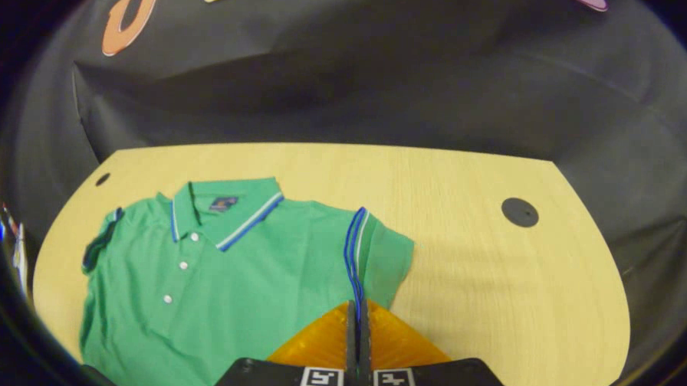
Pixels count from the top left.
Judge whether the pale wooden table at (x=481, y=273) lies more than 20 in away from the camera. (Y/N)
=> N
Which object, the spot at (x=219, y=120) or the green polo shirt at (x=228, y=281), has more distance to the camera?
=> the spot at (x=219, y=120)
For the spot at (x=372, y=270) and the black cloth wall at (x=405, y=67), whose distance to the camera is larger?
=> the black cloth wall at (x=405, y=67)
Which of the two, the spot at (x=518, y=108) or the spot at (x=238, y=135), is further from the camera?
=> the spot at (x=238, y=135)
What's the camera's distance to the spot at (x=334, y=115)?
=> 15.6 in
